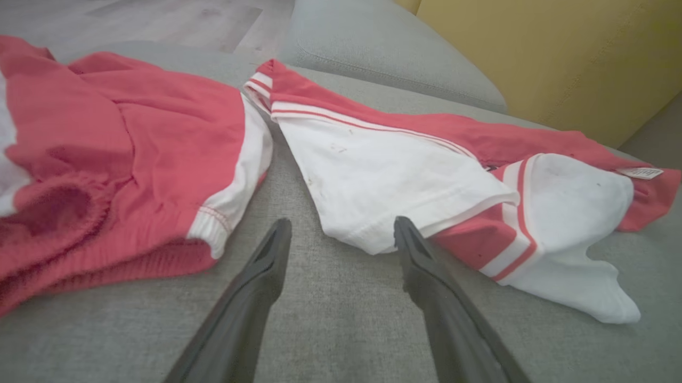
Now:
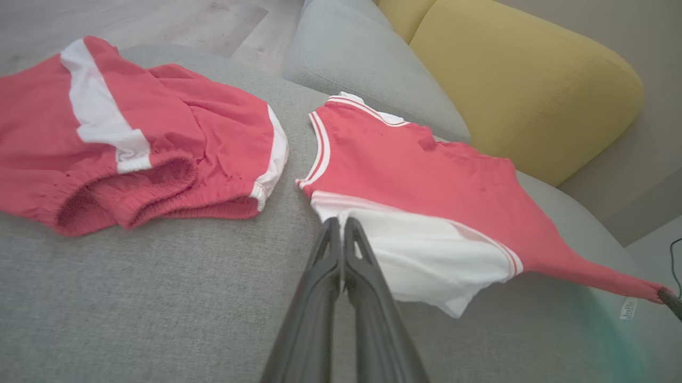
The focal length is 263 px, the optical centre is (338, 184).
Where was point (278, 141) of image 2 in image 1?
[252, 133]
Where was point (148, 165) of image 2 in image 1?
[9, 207]
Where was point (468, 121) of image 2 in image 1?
[500, 87]
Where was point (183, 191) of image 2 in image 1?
[78, 243]
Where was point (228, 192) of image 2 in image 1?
[153, 234]
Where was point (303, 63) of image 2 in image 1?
[298, 46]
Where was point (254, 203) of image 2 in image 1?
[207, 244]
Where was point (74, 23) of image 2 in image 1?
[64, 51]
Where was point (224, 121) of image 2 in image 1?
[167, 117]
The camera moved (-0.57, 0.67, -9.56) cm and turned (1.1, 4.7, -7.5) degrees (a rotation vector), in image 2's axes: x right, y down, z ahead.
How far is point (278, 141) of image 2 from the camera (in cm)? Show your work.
Same point in image 1: (252, 133)
Lens distortion: small
Corrected for the turn = (252, 133) rotated by (-1.1, -4.7, 7.5) degrees = (235, 124)
Parallax in x = 235 − 278 = -43 px
Pixels from centre = 235 − 338 = -103 px
Depth = (focal length × move right − pixels from centre × move ahead) / parallax = (263 × (-0.57) − (-103) × (-9.56)) / (-43) = (-149.91 − 984.68) / (-43) = -1134.59 / (-43) = 26.4 cm
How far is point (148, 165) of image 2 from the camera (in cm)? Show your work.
Same point in image 1: (9, 207)
Lens distortion: too large to triangulate
Depth by eye ≈ 18.0 cm
